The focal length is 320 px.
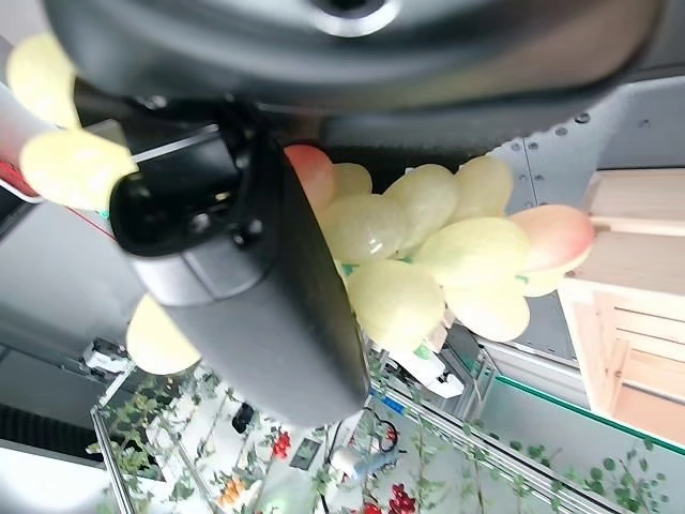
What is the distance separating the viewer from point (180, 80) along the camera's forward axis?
4.9 centimetres

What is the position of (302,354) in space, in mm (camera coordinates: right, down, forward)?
(-9, 20, 72)

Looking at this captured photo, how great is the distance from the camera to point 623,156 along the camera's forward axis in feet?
0.996

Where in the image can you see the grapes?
[427,257]

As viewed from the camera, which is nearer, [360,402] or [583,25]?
[583,25]

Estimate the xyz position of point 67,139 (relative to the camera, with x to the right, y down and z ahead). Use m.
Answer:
(-0.076, -0.035, 0.090)

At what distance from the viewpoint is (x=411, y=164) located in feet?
0.353

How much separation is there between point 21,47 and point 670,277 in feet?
1.221

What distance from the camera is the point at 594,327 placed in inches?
16.16

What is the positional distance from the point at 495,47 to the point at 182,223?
0.057 m

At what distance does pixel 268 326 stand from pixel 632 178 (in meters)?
0.381

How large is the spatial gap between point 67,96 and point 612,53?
110 millimetres

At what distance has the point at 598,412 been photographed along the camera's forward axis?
0.493 meters

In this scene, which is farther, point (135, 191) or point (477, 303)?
point (477, 303)

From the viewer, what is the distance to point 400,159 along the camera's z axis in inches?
4.01

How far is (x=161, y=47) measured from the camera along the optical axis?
0.145 feet

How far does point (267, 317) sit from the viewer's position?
62 mm

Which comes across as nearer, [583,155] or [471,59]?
[471,59]
